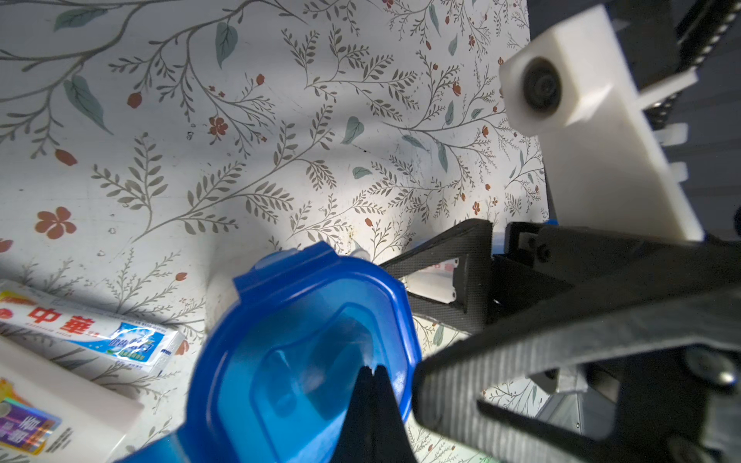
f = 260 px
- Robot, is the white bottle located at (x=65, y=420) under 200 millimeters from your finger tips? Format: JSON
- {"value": true}
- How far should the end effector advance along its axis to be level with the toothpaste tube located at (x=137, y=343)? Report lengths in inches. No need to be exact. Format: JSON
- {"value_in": 2}
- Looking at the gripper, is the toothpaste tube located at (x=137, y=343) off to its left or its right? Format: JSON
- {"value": "left"}
